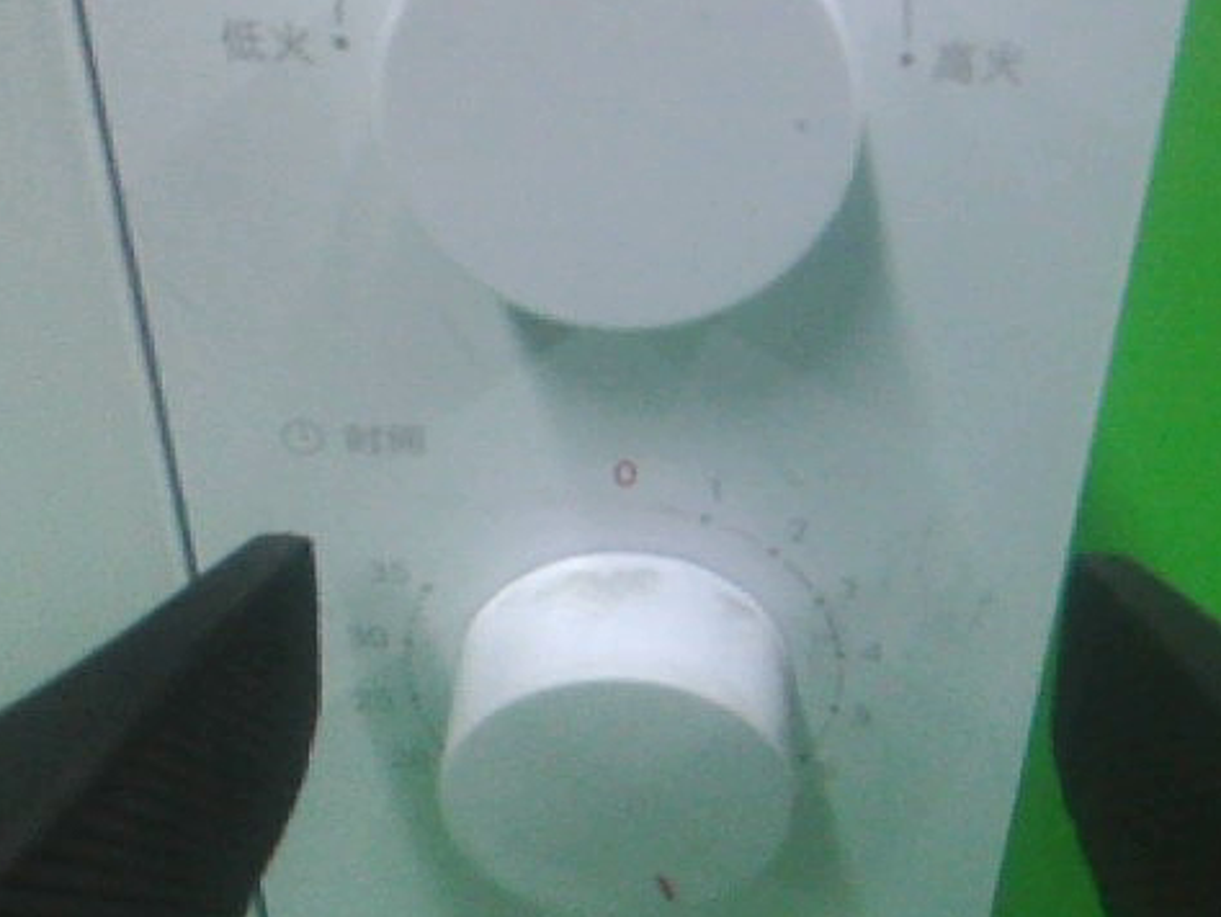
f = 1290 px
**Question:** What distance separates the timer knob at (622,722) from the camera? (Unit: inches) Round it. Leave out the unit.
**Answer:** 5

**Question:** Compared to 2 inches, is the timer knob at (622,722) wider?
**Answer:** No

